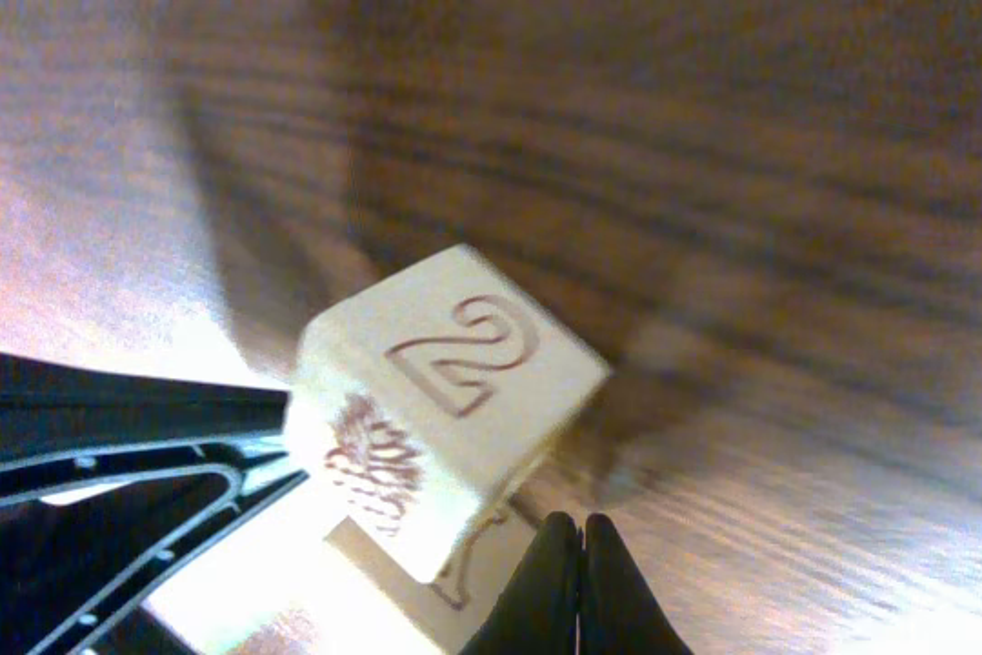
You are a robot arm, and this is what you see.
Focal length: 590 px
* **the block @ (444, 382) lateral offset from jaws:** left: 16 mm
